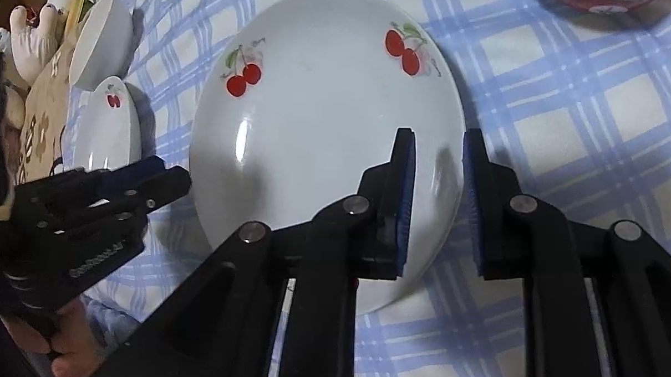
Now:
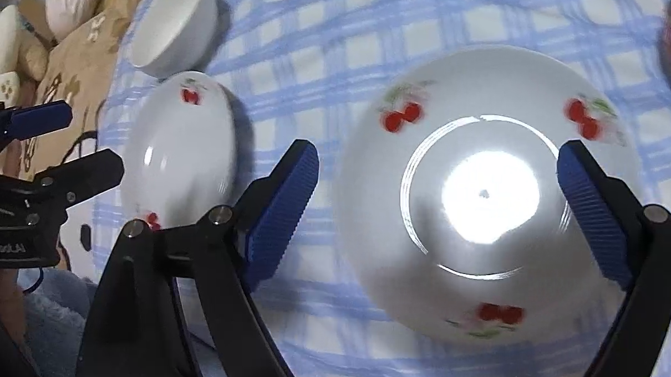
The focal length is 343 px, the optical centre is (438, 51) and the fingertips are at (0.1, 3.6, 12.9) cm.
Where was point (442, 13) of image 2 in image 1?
out of view
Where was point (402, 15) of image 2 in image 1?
out of view
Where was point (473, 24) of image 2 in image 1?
out of view
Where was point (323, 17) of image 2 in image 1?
[199, 2]
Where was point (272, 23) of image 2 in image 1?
[165, 18]
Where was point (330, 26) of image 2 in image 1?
[199, 9]
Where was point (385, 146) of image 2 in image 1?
[233, 113]
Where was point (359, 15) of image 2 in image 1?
out of view
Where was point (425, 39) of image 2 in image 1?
[269, 0]
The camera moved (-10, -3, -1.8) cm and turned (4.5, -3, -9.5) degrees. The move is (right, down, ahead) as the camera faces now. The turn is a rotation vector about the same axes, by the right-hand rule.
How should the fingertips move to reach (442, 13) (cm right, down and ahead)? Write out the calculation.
Same point in image 1: out of view, so can't triangulate
Estimated depth ≈ 27.0 cm
Right of the camera = (x - centre x) × depth / focal length = (442 - 438) × 27.0 / 343 = 0.3 cm
Down from the camera = (y - centre y) × depth / focal length = (13 - 51) × 27.0 / 343 = -3.0 cm
Offset = (right, down, depth) - fingertips = (0.3, -3.0, 27.0) - (0.1, 3.6, 12.9) = (0.2, -6.6, 14.1) cm
Between the fingers? no
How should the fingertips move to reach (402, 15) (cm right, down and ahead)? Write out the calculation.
Same point in image 1: out of view, so can't triangulate
Estimated depth ≈ 27.6 cm
Right of the camera = (x - centre x) × depth / focal length = (402 - 438) × 27.6 / 343 = -2.9 cm
Down from the camera = (y - centre y) × depth / focal length = (15 - 51) × 27.6 / 343 = -2.9 cm
Offset = (right, down, depth) - fingertips = (-2.9, -2.9, 27.6) - (0.1, 3.6, 12.9) = (-3.0, -6.5, 14.7) cm
Between the fingers? no
